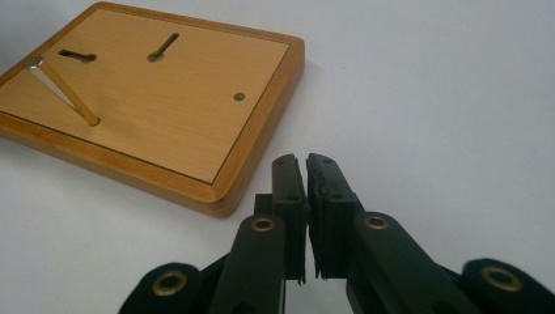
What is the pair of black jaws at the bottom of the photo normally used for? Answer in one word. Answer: Gripping
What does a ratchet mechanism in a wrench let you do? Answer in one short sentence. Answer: It lets you turn a fastener in one direction while swinging the handle back freely without removing the wrench.
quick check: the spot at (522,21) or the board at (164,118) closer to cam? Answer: board at (164,118)
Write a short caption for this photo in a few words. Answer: Black gripper near a slotted wooden board
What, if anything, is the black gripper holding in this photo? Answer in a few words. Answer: Nothing
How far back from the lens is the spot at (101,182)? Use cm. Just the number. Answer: 15.5
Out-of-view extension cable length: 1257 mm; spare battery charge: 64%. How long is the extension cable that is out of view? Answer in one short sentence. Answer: The extension cable is 1257 mm long.
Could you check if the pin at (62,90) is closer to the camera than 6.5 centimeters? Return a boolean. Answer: False
